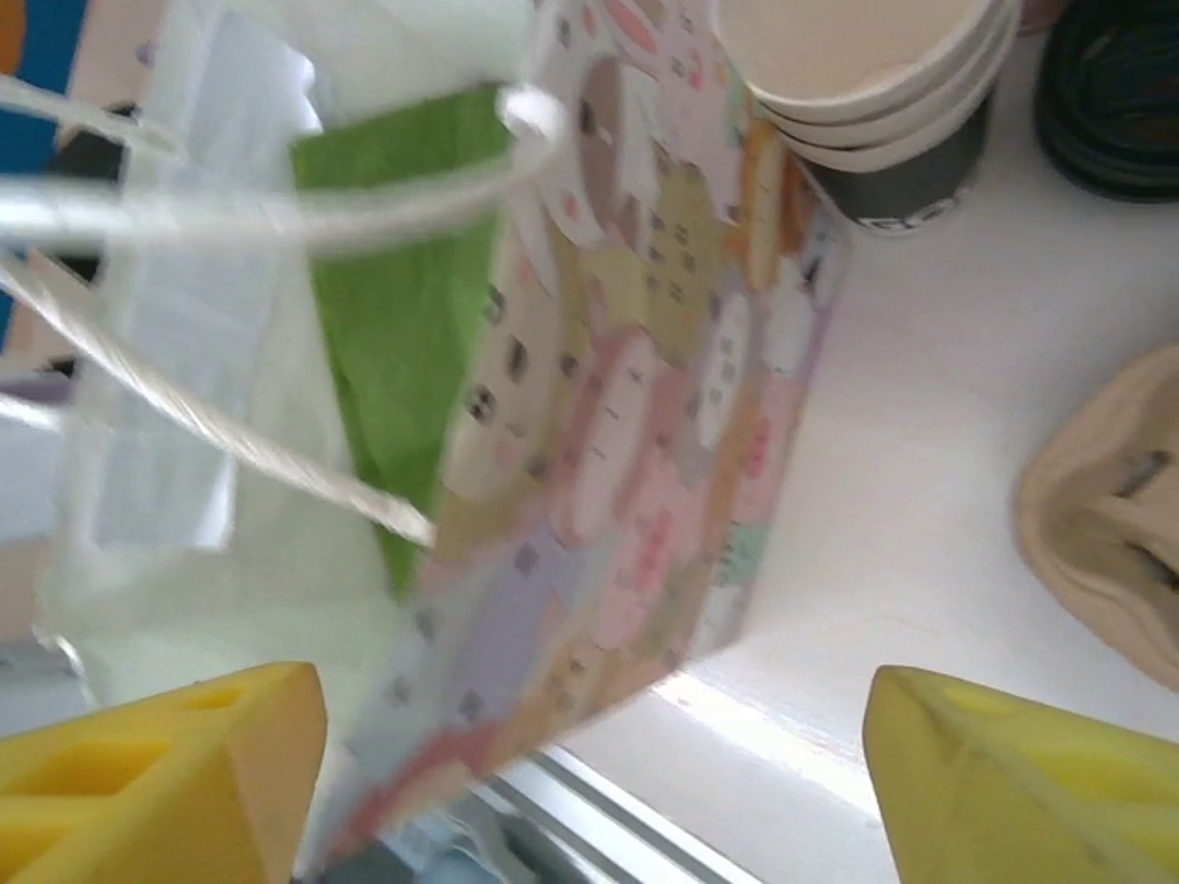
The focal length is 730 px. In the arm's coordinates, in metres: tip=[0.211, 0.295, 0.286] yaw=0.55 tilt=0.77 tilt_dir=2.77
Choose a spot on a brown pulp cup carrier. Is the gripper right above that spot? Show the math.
Brown pulp cup carrier: at (1098, 492)
Going straight down, the gripper lands at: (900, 581)
Offset right in the picture ≈ 0.074 m
Offset up in the picture ≈ 0.037 m
Picture right, in the arm's axes = (cos(yaw), sin(yaw)) = (cos(0.55), sin(0.55)) = (0.853, 0.523)
Picture up, in the arm's axes = (-sin(yaw), cos(yaw)) = (-0.523, 0.853)
Move = offset right × picture right + offset up × picture up = 0.074 × (0.853, 0.523) + 0.037 × (-0.523, 0.853) = (0.044, 0.070) m
Goal = tip + move = (0.211, 0.295) + (0.044, 0.070) = (0.255, 0.365) m
Distance to move = √(0.044² + 0.070²) = 0.083 m
Lined up (within 0.02 m)? 0.083 ≥ 0.02, so no
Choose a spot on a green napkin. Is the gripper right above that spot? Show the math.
Green napkin: at (398, 304)
Going straight down, the gripper lands at: (900, 581)
Offset right in the picture ≈ -0.130 m
Offset up in the picture ≈ 0.098 m
Picture right, in the arm's axes = (cos(yaw), sin(yaw)) = (cos(0.55), sin(0.55)) = (0.853, 0.523)
Picture up, in the arm's axes = (-sin(yaw), cos(yaw)) = (-0.523, 0.853)
Move = offset right × picture right + offset up × picture up = -0.130 × (0.853, 0.523) + 0.098 × (-0.523, 0.853) = (-0.162, 0.016) m
Goal = tip + move = (0.211, 0.295) + (-0.162, 0.016) = (0.049, 0.311) m
Distance to move = √((-0.162)² + 0.016²) = 0.163 m
Lined up (within 0.02 m)? 0.163 ≥ 0.02, so no
